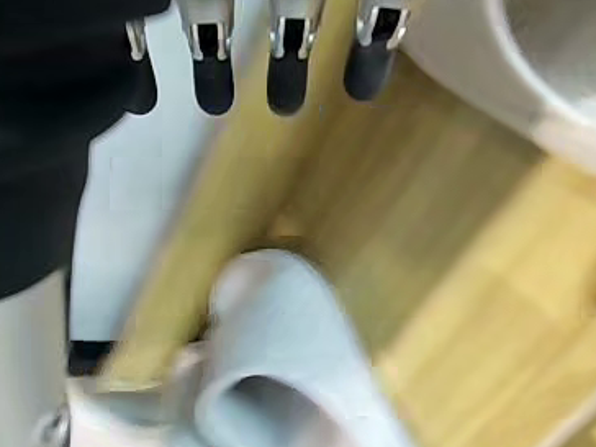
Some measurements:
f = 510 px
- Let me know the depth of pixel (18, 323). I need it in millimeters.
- 57 millimeters
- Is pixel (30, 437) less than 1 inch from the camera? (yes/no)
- no
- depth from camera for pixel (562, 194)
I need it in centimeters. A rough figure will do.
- 25 centimeters
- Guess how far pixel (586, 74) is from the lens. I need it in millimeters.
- 220 millimeters
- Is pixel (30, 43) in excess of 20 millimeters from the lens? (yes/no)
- yes
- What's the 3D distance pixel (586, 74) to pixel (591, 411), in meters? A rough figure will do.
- 0.13 meters
